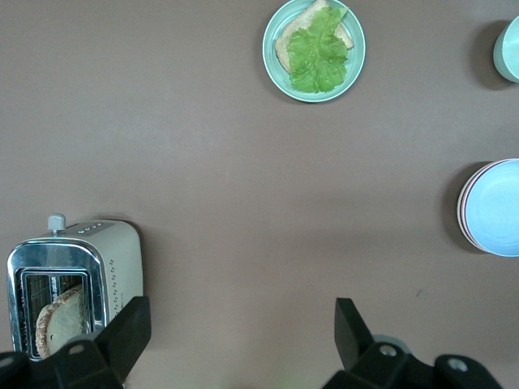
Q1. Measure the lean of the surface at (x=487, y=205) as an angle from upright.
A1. around 88°

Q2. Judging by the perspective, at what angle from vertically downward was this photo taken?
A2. around 7°

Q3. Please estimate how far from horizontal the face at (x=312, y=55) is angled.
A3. around 14°

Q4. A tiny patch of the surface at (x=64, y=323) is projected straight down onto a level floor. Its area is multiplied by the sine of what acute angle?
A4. around 19°

